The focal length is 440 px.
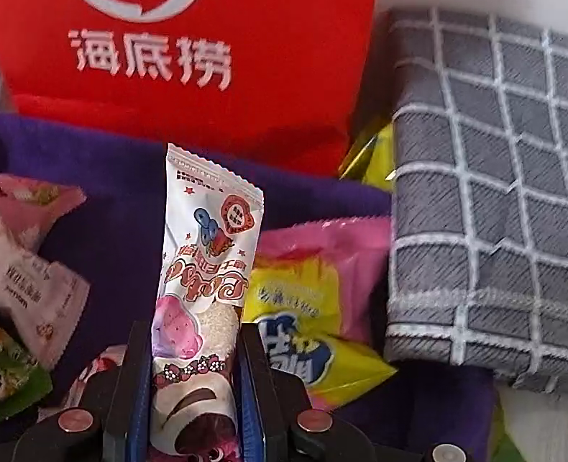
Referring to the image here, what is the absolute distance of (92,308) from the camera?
21.3 centimetres

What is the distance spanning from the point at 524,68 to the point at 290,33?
0.17 metres

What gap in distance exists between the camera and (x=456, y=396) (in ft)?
0.58

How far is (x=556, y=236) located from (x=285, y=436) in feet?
0.65

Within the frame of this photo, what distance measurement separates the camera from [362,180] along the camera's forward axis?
0.844 ft

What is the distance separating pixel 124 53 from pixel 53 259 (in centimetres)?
12.2

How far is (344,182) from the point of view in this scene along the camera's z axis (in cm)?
24.2

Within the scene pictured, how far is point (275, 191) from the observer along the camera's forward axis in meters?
0.24

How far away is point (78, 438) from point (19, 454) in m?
0.01

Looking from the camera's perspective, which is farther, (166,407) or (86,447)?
(166,407)

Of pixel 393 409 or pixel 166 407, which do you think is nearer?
pixel 166 407

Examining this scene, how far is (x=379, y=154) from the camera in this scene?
0.25 metres

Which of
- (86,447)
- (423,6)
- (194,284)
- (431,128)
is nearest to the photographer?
(86,447)

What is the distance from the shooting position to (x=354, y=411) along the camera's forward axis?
0.19m

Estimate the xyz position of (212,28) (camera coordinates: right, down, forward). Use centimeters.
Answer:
(-3.0, -9.4, 18.9)

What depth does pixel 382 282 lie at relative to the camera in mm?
208

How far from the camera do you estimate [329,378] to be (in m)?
0.17

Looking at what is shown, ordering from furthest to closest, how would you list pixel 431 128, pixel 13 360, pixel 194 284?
pixel 431 128, pixel 13 360, pixel 194 284

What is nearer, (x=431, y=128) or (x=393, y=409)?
(x=393, y=409)

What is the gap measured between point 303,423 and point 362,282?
0.13 meters

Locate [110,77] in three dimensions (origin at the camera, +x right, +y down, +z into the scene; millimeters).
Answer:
(-94, -87, 223)

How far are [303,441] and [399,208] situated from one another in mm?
154

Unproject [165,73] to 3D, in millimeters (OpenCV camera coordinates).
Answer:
(-59, -82, 214)
